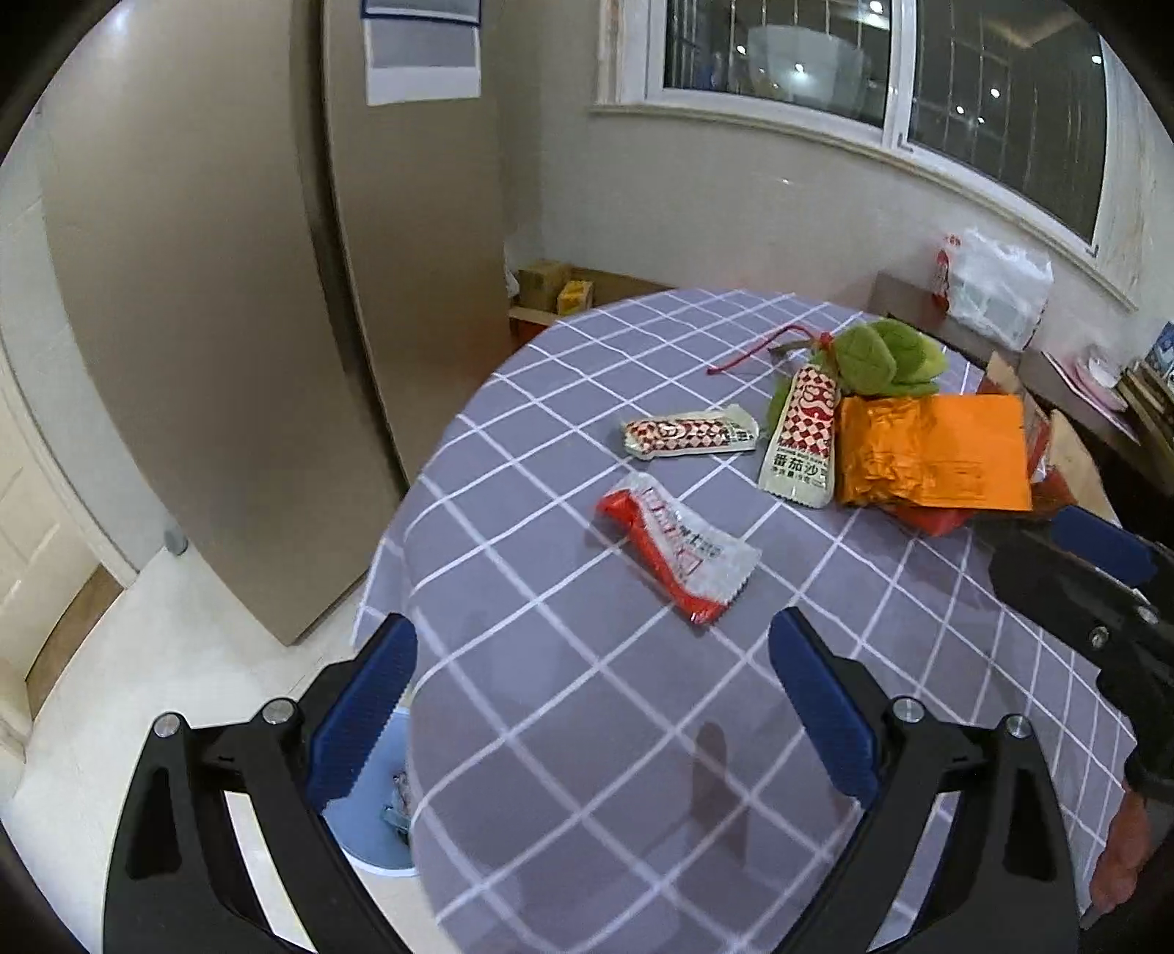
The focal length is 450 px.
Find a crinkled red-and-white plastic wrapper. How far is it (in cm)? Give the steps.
Position in the image: (679, 554)
Edges: (608, 491), (736, 597)
Apparent span = sqrt((736 - 608)^2 + (597 - 491)^2) = 166 px
Actual span ≈ 6.5 cm
Distance from the camera = focal length * actual span / apparent span = 450 * 6.5 / 166 = 17.6 cm
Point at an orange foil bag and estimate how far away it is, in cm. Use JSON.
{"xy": [932, 449], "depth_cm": 16.5}
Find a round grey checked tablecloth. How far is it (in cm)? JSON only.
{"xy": [734, 733], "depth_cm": 12.4}
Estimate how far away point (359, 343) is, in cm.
73.9
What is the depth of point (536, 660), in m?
0.142
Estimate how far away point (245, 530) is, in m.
0.621
